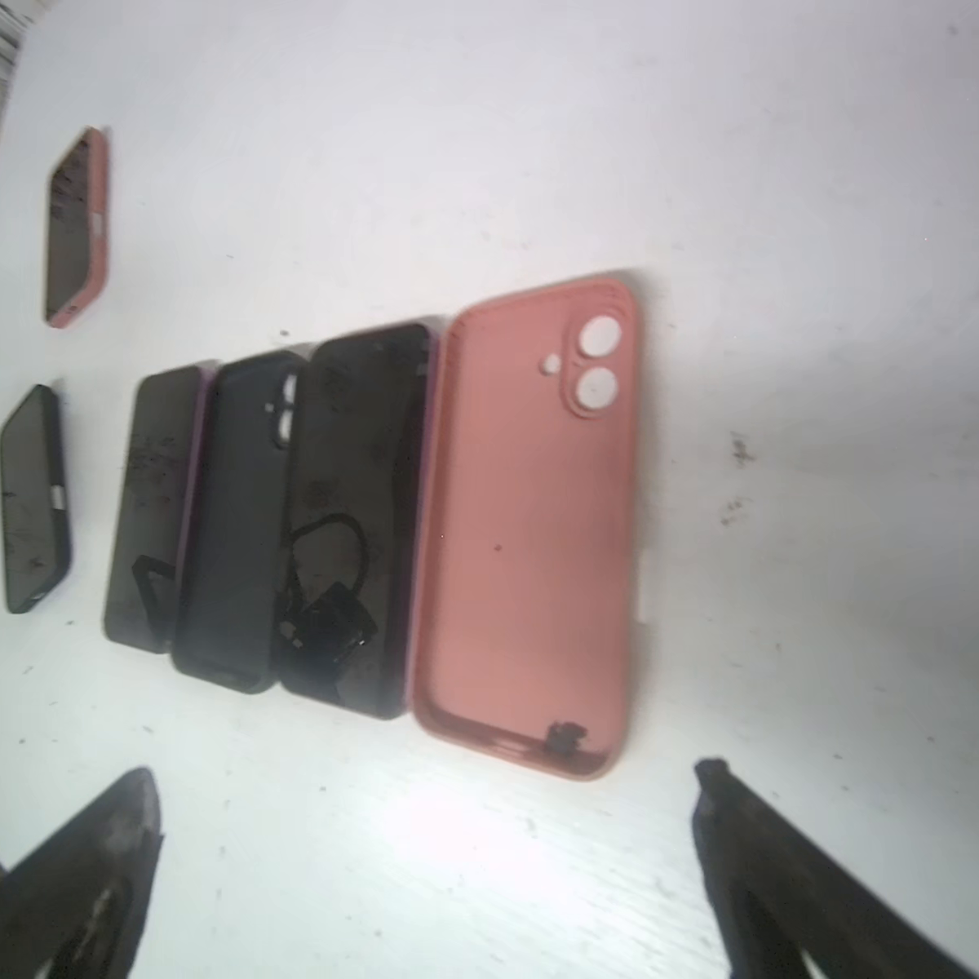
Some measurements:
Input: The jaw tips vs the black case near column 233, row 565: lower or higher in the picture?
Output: Lower.
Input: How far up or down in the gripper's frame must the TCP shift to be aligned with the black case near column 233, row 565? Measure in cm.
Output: Down by 7 cm.
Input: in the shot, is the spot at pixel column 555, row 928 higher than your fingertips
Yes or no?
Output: No.
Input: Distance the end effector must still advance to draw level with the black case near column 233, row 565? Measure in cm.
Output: About 16 cm.
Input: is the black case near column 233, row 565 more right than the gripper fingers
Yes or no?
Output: No.
